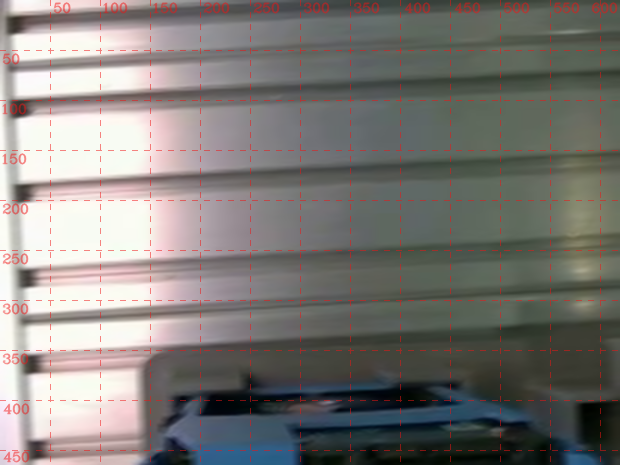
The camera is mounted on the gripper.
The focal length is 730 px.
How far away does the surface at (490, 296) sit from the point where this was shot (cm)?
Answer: 34.8 centimetres.
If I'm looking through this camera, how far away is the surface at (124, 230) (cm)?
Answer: 33.5 centimetres.
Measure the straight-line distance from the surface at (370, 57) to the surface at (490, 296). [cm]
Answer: 12.6 centimetres.
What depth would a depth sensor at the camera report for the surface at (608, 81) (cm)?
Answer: 36.2 centimetres.
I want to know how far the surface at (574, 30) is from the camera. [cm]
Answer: 36.2 centimetres.
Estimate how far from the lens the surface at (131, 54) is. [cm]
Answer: 34.2 centimetres.
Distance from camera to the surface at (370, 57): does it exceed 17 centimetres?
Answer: Yes.
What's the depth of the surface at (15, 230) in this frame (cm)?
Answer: 33.1 centimetres.
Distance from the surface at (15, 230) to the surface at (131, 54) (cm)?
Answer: 9.9 centimetres.
